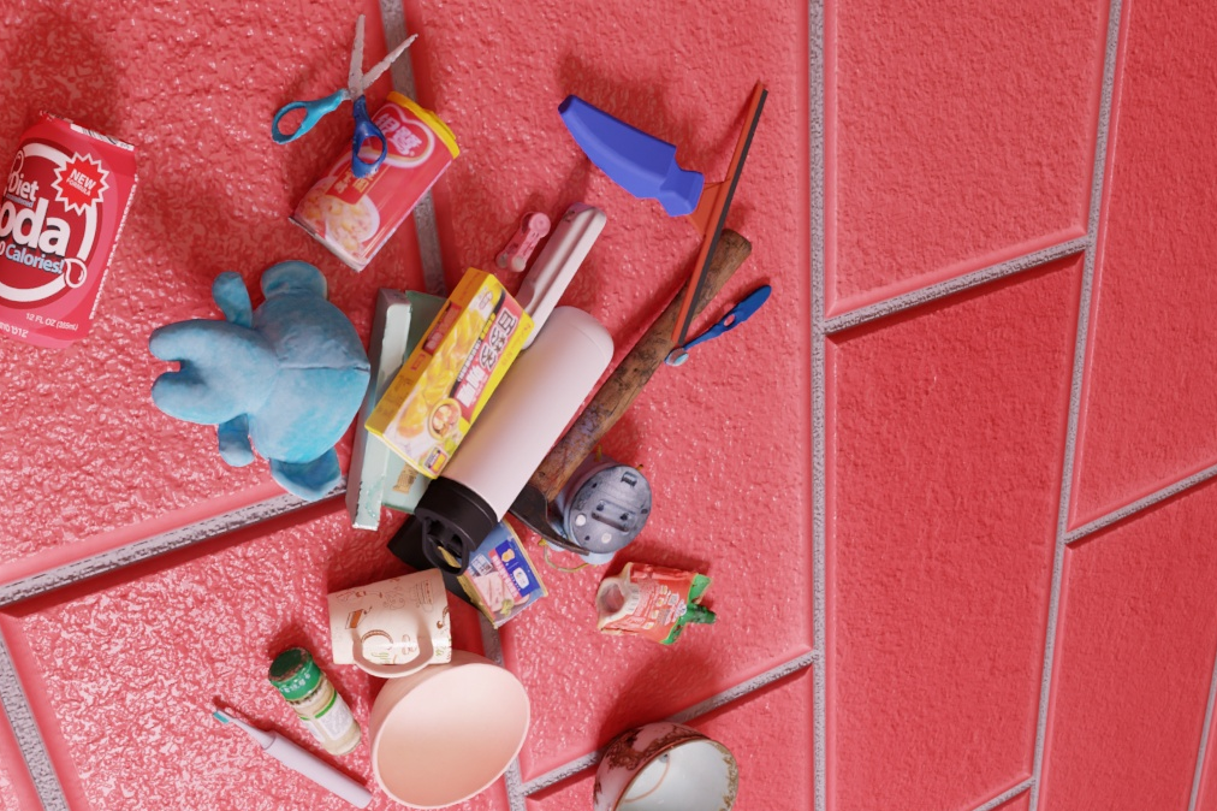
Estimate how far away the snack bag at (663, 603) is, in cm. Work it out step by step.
Edges: (596, 595), (715, 615)
True span parallel to the image plane: about 12.3 cm
Apparent span = sqrt((715 - 596)^2 + (615 - 595)^2) = 121 px
Focal length: about 1100 px
Depth = focal length * true span / apparent span = 1100 * 12.3 / 121 = 111.8 cm
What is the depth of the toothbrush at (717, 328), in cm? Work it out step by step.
Edges: (667, 364), (771, 289)
True span parallel to the image plane: about 12.2 cm
Apparent span = sqrt((771 - 667)^2 + (364 - 289)^2) = 128 px
Depth = focal length * true span / apparent span = 1100 * 12.2 / 128 = 104.8 cm
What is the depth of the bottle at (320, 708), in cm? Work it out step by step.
Edges: (279, 654), (353, 748)
True span parallel to the image plane: about 10.5 cm
Apparent span = sqrt((353 - 279)^2 + (748 - 654)^2) = 120 px
Depth = focal length * true span / apparent span = 1100 * 10.5 / 120 = 96.2 cm
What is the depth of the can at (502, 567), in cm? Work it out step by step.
Edges: (487, 536), (545, 595)
True span parallel to the image plane: about 7.3 cm
Apparent span = sqrt((545 - 487)^2 + (595 - 536)^2) = 83 px
Depth = focal length * true span / apparent span = 1100 * 7.3 / 83 = 96.7 cm
